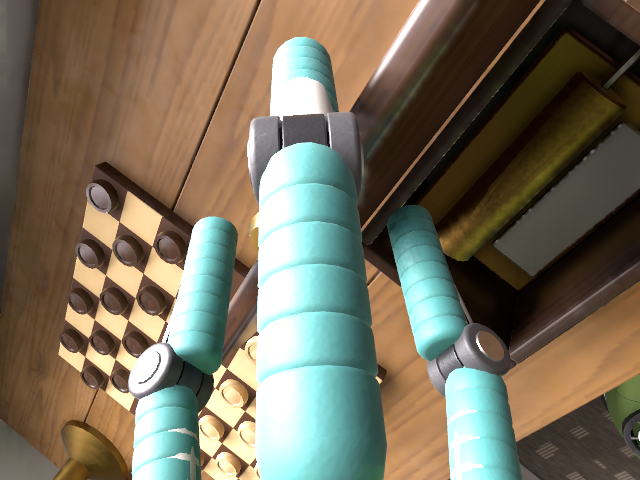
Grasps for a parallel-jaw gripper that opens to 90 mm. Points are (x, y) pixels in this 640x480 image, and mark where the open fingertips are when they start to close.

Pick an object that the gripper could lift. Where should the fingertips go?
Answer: [[136, 278], [168, 322]]

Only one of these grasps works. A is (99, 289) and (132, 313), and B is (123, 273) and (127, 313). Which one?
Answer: A

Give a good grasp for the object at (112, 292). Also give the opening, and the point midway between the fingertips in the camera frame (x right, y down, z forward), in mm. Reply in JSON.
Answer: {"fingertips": [[100, 276], [131, 320]], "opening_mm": 53, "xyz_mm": [-203, 58, 482]}

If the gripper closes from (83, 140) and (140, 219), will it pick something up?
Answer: No

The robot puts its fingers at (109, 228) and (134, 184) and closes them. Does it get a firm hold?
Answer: No

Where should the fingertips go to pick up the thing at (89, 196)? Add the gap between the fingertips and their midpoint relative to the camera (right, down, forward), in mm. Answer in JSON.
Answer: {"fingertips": [[93, 210], [116, 172]], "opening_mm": 59, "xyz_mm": [-186, -41, 419]}

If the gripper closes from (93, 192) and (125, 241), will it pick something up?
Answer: No

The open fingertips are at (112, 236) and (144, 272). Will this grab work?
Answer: Yes

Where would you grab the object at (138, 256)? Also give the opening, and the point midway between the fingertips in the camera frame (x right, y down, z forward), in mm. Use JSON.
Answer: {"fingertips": [[114, 224], [145, 273]], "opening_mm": 51, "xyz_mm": [-171, 9, 437]}

